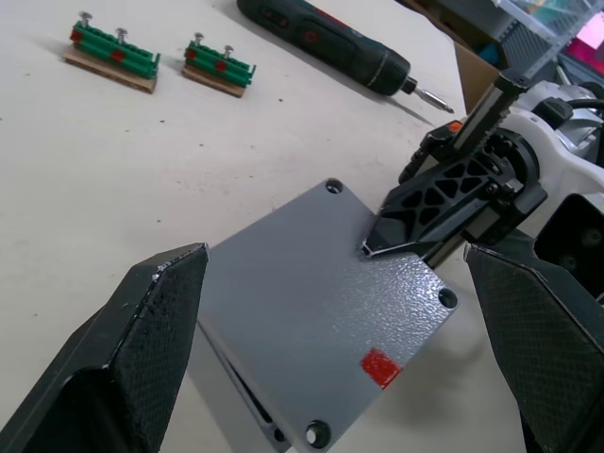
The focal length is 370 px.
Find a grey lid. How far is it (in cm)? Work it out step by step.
Position in the image: (311, 330)
Edge pixels: (237, 233), (388, 383)
Size in pixels = sqrt((388 - 237)^2 + (383 - 233)^2) = 213 px
Physical size: about 7.3 cm
Distance from the camera = focal length * physical size / size in pixels = 370 * 7.3 / 213 = 12.7 cm
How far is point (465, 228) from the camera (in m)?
0.18
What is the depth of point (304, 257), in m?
0.14
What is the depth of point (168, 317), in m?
0.07
